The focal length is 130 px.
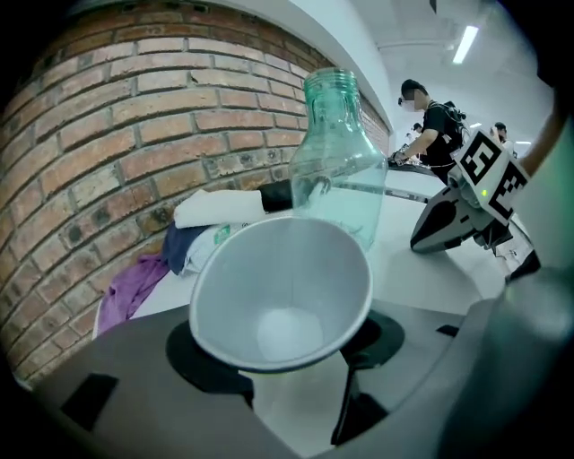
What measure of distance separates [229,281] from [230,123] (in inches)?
14.24

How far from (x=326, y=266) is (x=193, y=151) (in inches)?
13.08

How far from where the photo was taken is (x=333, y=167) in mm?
120

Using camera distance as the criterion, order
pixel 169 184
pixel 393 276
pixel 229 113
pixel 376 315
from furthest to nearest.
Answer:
pixel 229 113 → pixel 169 184 → pixel 393 276 → pixel 376 315

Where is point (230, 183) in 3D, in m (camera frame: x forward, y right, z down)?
(0.323, -0.137, -0.114)

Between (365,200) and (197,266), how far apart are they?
0.248m

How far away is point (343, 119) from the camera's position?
4.38 inches

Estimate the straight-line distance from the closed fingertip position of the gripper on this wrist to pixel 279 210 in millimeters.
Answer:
286

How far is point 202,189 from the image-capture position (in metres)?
0.267

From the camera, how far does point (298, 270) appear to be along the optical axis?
0.344 feet

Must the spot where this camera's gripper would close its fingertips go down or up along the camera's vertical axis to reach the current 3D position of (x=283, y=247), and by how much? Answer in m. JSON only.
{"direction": "up", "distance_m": 0.038}

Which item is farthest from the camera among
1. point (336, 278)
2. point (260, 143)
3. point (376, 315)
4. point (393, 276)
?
point (260, 143)

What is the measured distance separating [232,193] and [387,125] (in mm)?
3348

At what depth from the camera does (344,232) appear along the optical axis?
0.267 ft

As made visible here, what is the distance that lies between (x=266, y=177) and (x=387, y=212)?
1.154 ft

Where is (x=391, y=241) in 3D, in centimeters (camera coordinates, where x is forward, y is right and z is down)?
(20.7, 19.2, 2.5)

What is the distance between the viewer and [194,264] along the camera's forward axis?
186mm

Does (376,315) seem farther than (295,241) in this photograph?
No

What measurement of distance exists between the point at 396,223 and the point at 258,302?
1.034 ft

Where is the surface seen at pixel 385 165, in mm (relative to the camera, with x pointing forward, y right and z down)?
(121, 109, -68)

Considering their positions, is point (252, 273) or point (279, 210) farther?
point (279, 210)

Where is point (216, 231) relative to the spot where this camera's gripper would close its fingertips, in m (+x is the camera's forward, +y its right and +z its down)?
(0.097, -0.119, -0.047)

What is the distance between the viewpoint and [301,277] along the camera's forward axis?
0.344 ft

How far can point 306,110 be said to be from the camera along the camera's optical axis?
0.437m

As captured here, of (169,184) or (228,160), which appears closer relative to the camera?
(169,184)

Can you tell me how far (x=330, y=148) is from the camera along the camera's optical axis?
119 mm

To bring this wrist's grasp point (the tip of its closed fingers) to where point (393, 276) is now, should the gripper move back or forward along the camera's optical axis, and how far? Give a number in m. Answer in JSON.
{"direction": "forward", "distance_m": 0.039}
